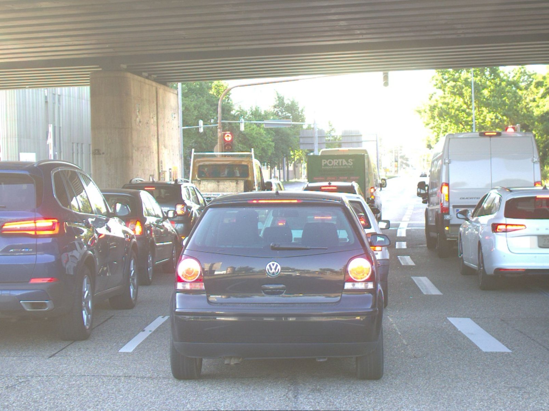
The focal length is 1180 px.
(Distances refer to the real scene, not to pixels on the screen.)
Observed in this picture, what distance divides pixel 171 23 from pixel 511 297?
12.8 metres

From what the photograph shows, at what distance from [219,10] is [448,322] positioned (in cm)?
1248

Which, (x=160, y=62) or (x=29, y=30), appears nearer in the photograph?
(x=29, y=30)

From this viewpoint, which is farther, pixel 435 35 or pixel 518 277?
pixel 435 35

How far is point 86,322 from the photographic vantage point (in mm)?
10873

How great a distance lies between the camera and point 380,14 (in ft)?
83.0

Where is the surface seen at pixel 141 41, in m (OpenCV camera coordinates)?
(-3.38, -4.13, 29.84)

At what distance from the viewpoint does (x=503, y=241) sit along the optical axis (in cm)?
1599

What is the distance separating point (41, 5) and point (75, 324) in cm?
1311

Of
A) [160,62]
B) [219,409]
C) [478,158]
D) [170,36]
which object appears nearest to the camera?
[219,409]

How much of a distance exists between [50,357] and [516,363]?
407 cm

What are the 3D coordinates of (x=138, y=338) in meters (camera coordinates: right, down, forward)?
(-1.33, 1.30, 11.50)

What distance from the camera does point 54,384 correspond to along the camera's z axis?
9003mm

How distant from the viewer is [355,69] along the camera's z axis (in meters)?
39.4

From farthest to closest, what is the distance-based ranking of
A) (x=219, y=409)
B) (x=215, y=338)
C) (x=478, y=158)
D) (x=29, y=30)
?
(x=29, y=30)
(x=478, y=158)
(x=215, y=338)
(x=219, y=409)

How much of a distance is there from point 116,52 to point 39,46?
263 cm

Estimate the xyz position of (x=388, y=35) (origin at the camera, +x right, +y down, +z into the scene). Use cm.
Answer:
(287, -423, 2946)

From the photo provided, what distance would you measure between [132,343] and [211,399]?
311 centimetres

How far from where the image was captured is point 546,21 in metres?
27.4

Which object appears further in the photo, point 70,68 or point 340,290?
point 70,68

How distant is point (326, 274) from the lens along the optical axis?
27.8 ft

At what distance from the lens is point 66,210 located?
11.0m

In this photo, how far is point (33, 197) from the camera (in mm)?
10711
